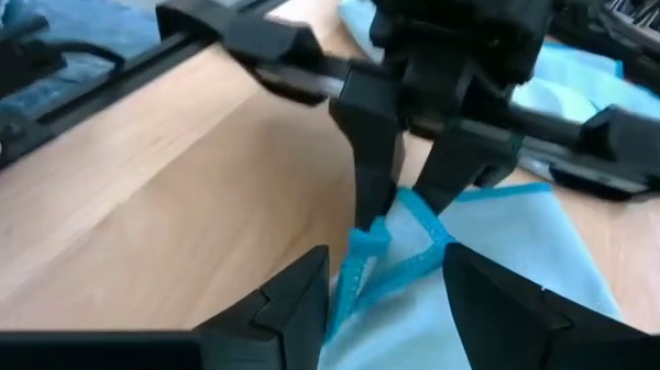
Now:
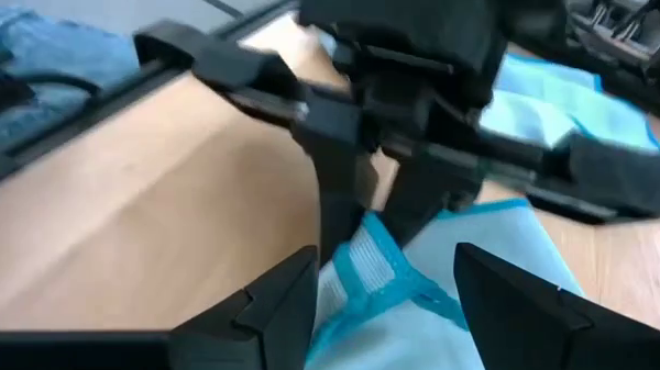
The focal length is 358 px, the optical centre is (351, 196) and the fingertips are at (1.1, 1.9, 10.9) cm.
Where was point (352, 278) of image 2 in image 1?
[381, 252]
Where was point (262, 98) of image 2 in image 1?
[291, 73]
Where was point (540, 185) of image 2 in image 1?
[571, 160]
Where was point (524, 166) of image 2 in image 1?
[556, 142]
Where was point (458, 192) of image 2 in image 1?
[494, 166]
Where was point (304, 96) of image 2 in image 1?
[334, 71]
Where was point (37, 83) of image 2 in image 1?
[67, 52]
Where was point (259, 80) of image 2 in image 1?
[290, 54]
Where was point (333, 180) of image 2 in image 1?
[370, 155]
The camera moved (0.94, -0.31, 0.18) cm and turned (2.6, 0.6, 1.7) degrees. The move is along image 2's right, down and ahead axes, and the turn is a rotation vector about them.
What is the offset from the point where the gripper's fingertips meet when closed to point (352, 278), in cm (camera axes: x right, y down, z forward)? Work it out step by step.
In image 1: (381, 252)
Lens distortion: small
With the camera's turn undone = (381, 252) rotated by (-2.6, -0.6, -1.7) degrees = (379, 268)
Shift in x = 379 - 352 = 27 px
Pixels from centre = 379 - 351 = 28 px
Depth = (focal length * move right - pixels from centre * move ahead) / shift = (358 * 0.94 - 28 * 0.18) / 27 = (336.52 - 5.04) / 27 = 331.48 / 27 = 12.3 cm
Right of the camera = (x - centre x) * depth / focal length = (352 - 351) * 12.3 / 358 = 0.0 cm
Down from the camera = (y - centre y) * depth / focal length = (278 - 196) * 12.3 / 358 = 2.8 cm
From the fingertips = (right, down, depth) - fingertips = (0.0, 2.8, 12.3) - (1.1, 1.9, 10.9) = (-1.1, 0.9, 1.4) cm
Would the fingertips close on that exact spot? maybe
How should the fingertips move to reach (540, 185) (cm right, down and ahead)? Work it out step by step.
In image 1: (571, 160)
Lens distortion: small
With the camera's turn undone = (571, 160) rotated by (-2.6, -0.6, -1.7) degrees = (564, 170)
Shift in x = 564 - 540 = 24 px
Pixels from centre = 564 - 351 = 213 px
Depth = (focal length * move right - pixels from centre * move ahead) / shift = (358 * 0.94 - 213 * 0.18) / 24 = (336.52 - 38.34) / 24 = 298.18 / 24 = 12.4 cm
Right of the camera = (x - centre x) * depth / focal length = (540 - 351) * 12.4 / 358 = 6.5 cm
Down from the camera = (y - centre y) * depth / focal length = (185 - 196) * 12.4 / 358 = -0.4 cm
From the fingertips = (right, down, depth) - fingertips = (6.5, -0.4, 12.4) - (1.1, 1.9, 10.9) = (5.4, -2.3, 1.5) cm
Would the fingertips close on that exact spot? no
